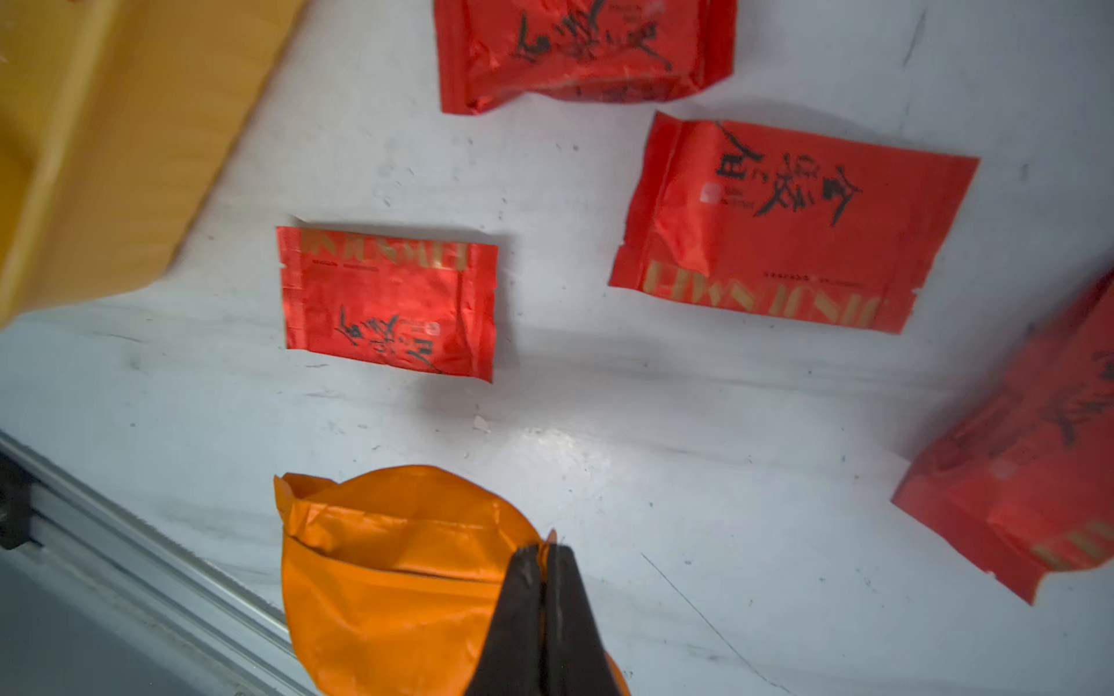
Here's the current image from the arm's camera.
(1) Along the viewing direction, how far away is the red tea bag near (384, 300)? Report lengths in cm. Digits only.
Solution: 17.1
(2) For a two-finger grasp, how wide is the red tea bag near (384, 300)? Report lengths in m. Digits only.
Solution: 0.053
